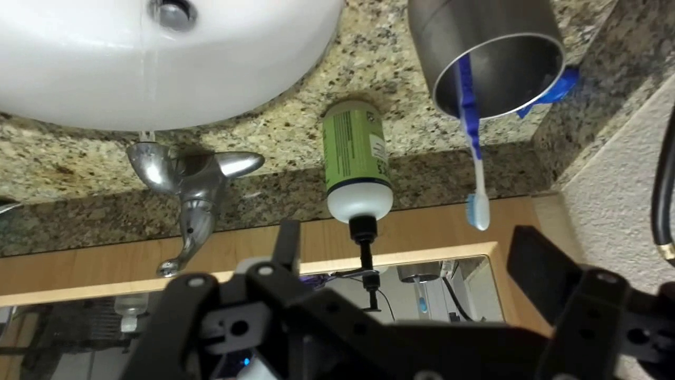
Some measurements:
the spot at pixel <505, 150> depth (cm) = 54.3
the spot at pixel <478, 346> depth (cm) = 8.9
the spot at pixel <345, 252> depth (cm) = 50.3
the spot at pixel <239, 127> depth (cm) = 45.8
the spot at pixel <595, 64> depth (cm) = 38.4
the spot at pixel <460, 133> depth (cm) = 50.1
